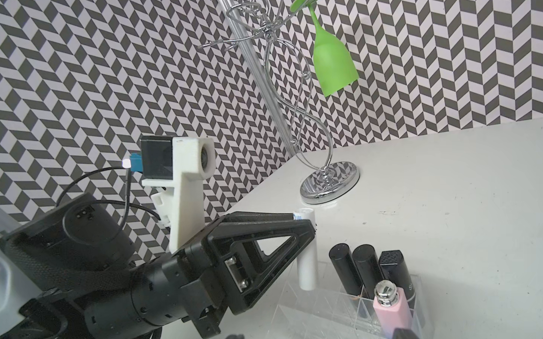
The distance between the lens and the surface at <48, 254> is 8.2 inches.
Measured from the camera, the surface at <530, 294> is 7.6 inches away.
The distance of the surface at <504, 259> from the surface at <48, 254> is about 16.5 inches.
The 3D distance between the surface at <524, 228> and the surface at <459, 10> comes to 15.4 inches.
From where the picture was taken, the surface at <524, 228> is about 9.8 inches away.
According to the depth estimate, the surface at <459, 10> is 17.6 inches from the camera.
